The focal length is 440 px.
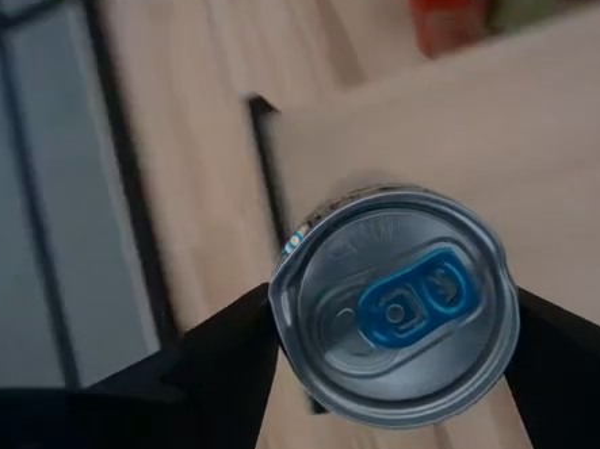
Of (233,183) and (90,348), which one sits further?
(90,348)

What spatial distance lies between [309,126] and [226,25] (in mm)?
253

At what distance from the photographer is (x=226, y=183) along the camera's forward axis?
0.467 m

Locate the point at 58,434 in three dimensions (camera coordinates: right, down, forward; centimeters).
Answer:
(-2.0, 1.7, 3.8)

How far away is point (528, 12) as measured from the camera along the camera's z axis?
0.348 m

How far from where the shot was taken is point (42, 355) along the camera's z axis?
53.8 centimetres

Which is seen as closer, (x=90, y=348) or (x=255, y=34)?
(x=255, y=34)

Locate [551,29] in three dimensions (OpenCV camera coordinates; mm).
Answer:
(151, -118, 248)

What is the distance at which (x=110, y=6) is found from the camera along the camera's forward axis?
1.738ft

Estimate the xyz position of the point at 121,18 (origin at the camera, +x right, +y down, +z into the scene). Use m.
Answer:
(-0.201, -0.235, 0.524)

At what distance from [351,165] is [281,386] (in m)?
0.263

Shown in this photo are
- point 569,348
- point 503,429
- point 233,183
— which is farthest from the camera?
point 233,183

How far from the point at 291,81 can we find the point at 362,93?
0.185 metres

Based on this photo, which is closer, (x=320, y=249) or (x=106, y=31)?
(x=320, y=249)

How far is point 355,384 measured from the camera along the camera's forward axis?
0.282ft

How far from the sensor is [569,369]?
0.069m

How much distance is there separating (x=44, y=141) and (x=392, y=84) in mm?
445

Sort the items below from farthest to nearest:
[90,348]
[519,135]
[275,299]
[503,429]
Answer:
[90,348], [503,429], [519,135], [275,299]

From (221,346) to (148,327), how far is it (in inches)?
16.79

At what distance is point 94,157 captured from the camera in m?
0.516

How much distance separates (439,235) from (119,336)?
0.479 m

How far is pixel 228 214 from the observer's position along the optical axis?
464 mm

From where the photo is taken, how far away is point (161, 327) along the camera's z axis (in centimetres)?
45.9
